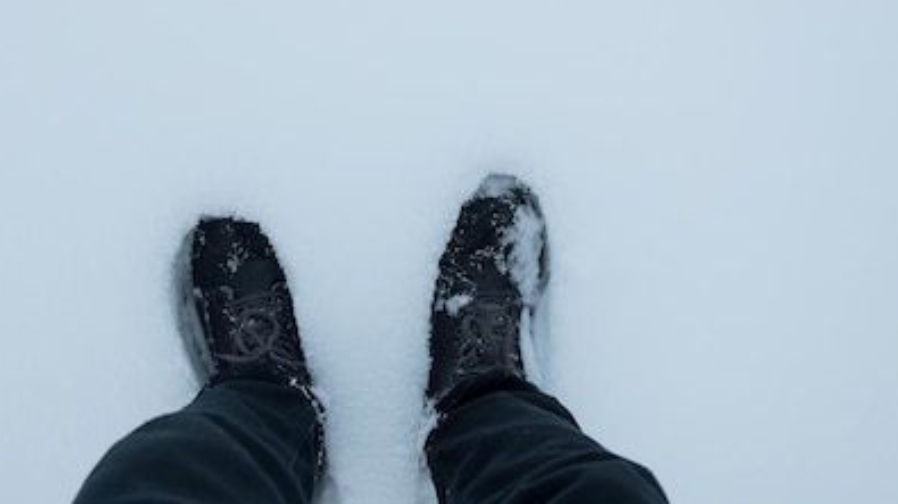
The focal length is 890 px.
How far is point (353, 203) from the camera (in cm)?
75.1
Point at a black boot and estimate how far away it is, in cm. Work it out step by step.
Location: (487, 291)
Edge pixels: (449, 409), (514, 178)
Size in the image = sqrt((514 - 449)^2 + (409 - 178)^2) = 240 px
True size ≈ 20.0 cm
Distance = focal length * true size / size in the image = 890 * 20.0 / 240 = 74.2 cm
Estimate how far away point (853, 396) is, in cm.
79.0
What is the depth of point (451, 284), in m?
0.745
